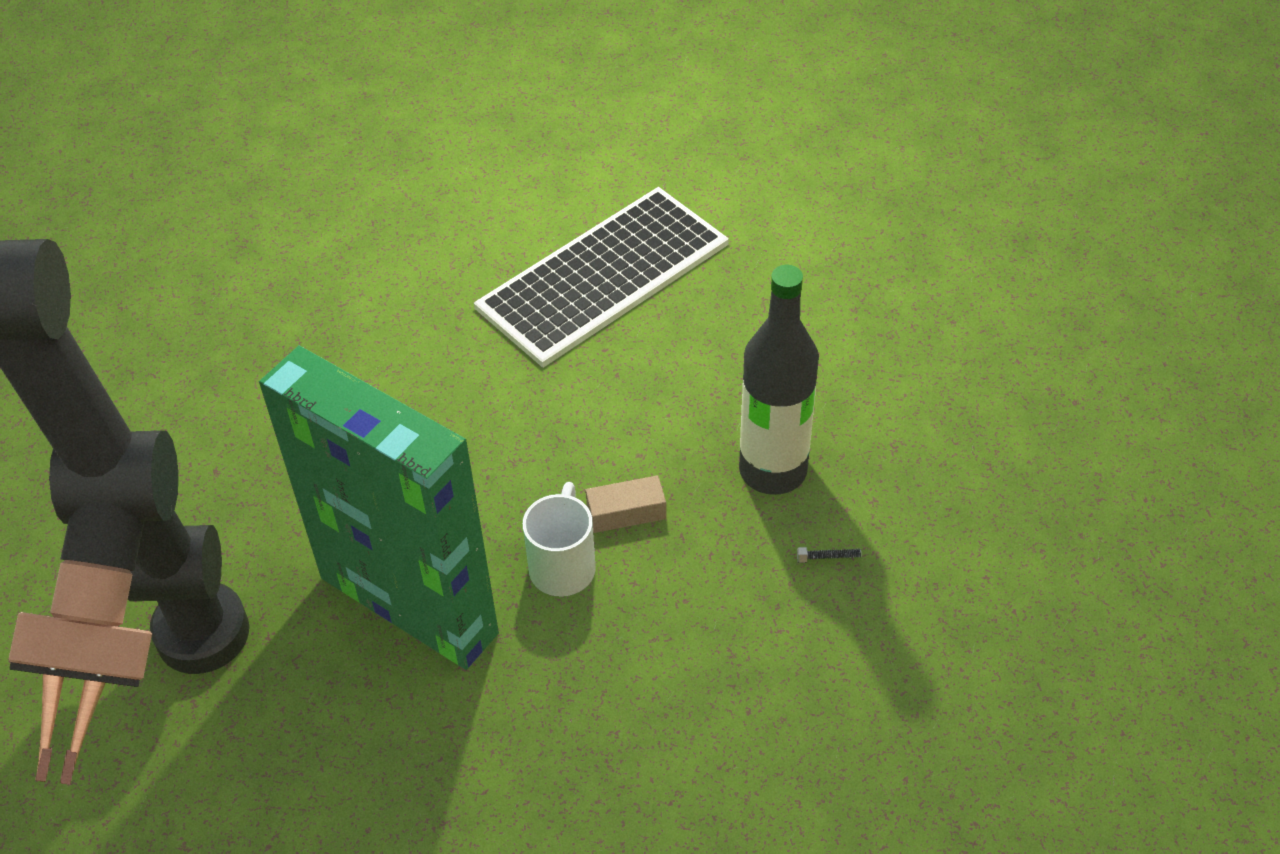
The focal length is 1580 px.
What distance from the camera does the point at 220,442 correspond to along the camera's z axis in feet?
5.88

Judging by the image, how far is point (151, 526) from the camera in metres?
1.41

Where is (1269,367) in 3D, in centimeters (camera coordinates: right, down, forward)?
(72.9, -6.9, 183.1)

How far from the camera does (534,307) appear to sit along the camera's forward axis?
1.90 metres

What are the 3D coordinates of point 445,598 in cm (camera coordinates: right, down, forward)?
(-18.5, 16.3, 150.3)

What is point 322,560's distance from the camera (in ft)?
5.36

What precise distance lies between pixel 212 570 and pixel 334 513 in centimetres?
13.0

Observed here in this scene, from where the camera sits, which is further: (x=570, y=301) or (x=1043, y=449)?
(x=570, y=301)

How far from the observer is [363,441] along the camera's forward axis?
137.7cm

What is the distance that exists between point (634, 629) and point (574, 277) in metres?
0.50

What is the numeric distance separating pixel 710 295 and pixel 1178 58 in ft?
2.61

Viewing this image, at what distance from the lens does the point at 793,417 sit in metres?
1.63

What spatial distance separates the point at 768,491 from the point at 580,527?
0.22 m

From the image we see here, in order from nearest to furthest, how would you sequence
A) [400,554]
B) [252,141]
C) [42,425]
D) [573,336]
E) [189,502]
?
1. [42,425]
2. [400,554]
3. [189,502]
4. [573,336]
5. [252,141]

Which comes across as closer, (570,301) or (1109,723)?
(1109,723)

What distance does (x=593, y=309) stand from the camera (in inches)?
74.32

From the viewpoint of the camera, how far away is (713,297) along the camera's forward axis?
1.92 meters

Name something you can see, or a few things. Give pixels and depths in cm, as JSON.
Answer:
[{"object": "bolt", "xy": [826, 554], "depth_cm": 166.5}, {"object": "mug", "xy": [560, 531], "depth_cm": 167.8}]
